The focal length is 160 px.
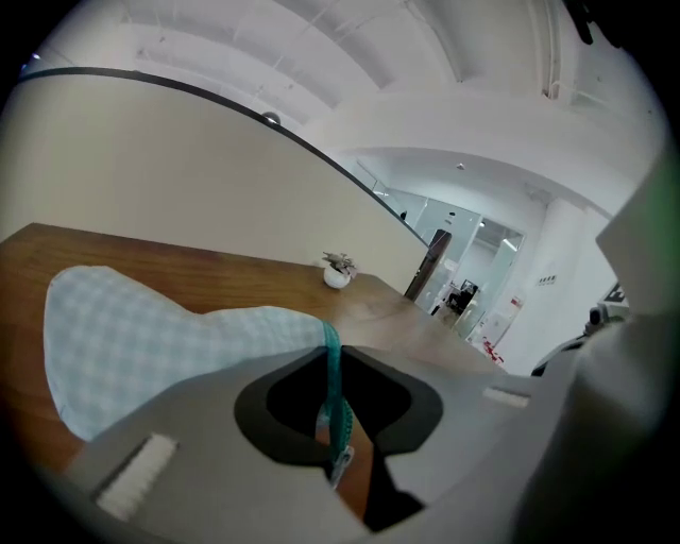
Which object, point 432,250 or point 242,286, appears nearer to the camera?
point 242,286

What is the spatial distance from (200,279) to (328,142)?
155.79 inches

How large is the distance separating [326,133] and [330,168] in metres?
3.985

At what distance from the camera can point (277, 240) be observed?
1.124ft

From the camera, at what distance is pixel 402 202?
379.1cm

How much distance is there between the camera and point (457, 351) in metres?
0.317

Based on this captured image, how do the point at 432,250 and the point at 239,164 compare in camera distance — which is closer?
the point at 239,164

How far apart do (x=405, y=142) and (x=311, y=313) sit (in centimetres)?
264.3

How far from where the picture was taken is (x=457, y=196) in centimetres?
279.9

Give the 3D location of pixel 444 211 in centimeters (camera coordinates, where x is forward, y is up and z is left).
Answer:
(311.7, 127.8, -242.4)

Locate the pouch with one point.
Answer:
(159, 340)

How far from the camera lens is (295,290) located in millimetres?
282

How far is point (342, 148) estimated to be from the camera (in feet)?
8.873

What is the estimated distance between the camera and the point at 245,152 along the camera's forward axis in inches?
8.65

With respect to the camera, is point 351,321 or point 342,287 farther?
point 342,287

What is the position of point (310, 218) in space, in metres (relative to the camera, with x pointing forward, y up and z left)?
(0.368, 0.119, 0.063)

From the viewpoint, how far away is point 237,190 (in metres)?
0.244

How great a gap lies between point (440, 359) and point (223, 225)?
0.484 metres
